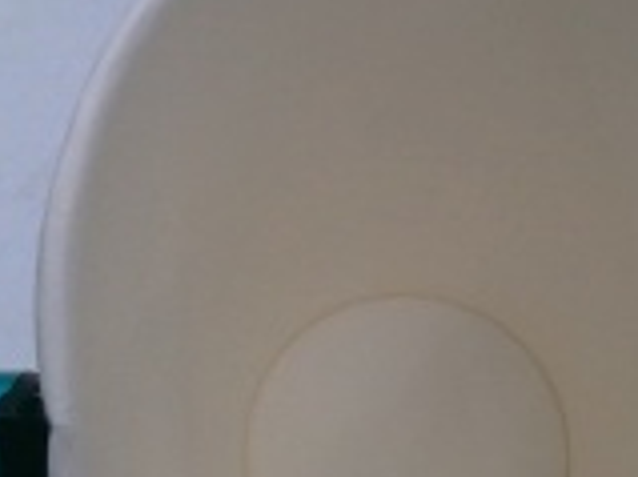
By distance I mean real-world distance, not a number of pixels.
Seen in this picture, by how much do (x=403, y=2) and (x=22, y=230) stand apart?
0.583ft

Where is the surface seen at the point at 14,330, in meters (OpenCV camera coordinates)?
(-0.082, 0.025, 0.235)

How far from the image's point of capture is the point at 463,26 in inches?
4.18

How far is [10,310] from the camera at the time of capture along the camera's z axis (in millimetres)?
239

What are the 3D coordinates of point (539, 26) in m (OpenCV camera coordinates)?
(0.026, -0.025, 0.103)

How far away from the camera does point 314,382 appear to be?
14.3cm

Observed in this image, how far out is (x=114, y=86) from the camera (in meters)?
0.086

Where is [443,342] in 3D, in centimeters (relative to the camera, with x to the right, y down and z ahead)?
(2.1, 1.7, 14.4)

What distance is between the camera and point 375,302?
0.480 feet

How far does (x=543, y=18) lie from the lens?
10.2cm

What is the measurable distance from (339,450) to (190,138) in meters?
0.066

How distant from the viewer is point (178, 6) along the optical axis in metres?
0.090

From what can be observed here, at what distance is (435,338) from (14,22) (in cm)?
21.3

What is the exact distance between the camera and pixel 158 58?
90 millimetres

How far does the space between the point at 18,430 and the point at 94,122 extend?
3.0cm

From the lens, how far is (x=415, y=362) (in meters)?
0.144

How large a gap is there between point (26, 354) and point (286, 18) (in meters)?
0.161

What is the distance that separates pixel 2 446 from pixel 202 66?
0.044 m
